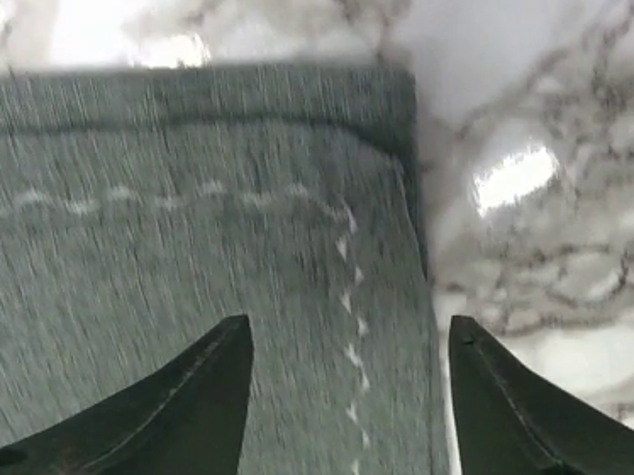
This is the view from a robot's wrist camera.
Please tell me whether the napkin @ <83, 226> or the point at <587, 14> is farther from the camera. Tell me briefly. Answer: The napkin @ <83, 226>, by depth.
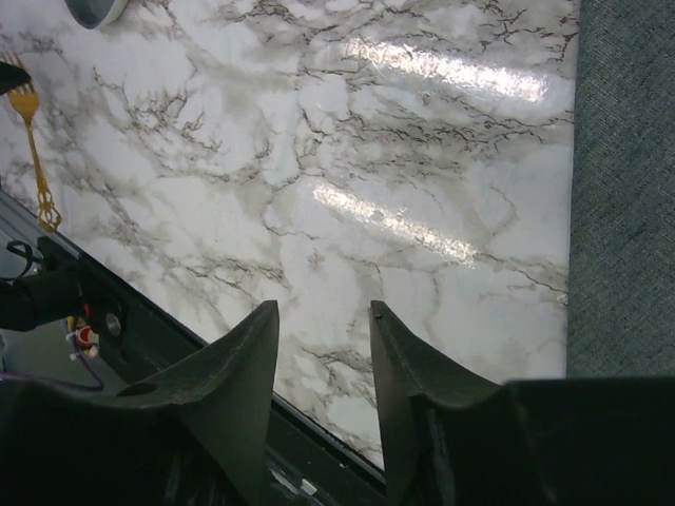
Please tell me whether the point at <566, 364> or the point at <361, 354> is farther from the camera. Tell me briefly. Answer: The point at <361, 354>, by depth.
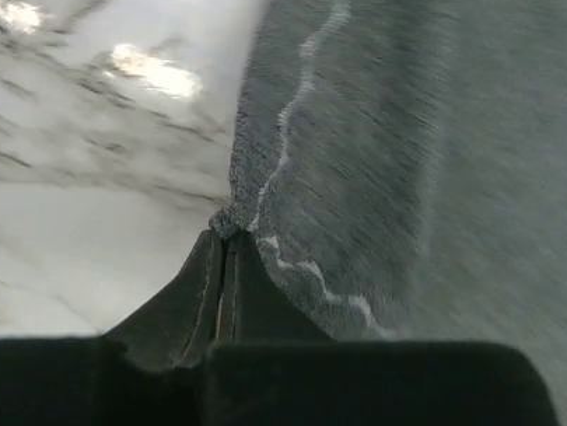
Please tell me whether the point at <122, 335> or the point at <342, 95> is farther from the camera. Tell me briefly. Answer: The point at <342, 95>, by depth.
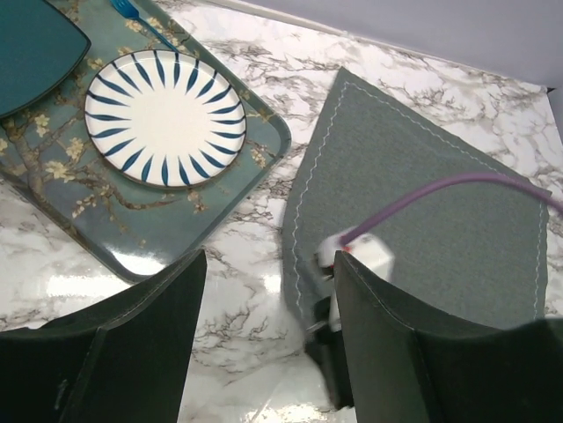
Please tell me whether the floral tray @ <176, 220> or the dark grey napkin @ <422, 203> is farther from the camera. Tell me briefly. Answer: The dark grey napkin, by depth.
